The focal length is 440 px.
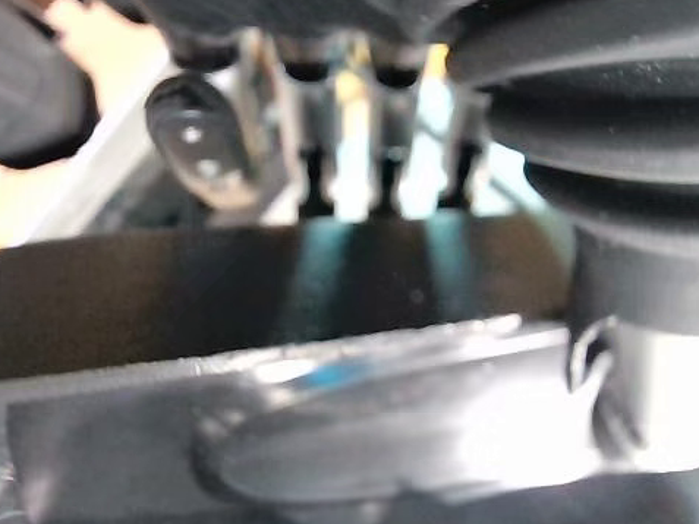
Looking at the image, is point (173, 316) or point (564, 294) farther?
point (564, 294)

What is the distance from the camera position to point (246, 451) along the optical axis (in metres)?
0.19

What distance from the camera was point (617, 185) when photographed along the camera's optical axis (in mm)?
67

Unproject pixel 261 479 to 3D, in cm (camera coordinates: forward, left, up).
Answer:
(19.8, 3.9, -9.7)

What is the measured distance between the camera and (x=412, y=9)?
0.227 feet

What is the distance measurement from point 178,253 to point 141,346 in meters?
0.02

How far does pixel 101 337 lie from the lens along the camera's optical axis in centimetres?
7.4

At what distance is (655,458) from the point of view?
120mm

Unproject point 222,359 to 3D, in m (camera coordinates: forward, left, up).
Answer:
(0.073, 0.021, -0.016)

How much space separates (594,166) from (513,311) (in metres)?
0.04

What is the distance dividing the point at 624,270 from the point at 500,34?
4.8cm

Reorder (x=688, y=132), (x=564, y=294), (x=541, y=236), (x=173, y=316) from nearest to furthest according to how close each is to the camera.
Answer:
(x=688, y=132) < (x=173, y=316) < (x=564, y=294) < (x=541, y=236)

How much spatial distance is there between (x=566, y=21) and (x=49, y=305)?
90 millimetres

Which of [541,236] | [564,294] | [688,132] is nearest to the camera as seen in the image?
[688,132]

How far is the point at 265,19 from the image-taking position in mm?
87

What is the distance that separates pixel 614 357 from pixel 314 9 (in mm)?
95

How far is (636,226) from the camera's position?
6.5cm

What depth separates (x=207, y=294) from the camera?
79 mm

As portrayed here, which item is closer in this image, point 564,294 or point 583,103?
point 583,103

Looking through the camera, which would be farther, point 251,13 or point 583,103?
point 251,13

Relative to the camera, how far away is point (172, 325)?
0.246 feet

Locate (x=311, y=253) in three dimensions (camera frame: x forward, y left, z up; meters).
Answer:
(0.087, 0.007, 0.002)

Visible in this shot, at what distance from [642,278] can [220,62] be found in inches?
3.85
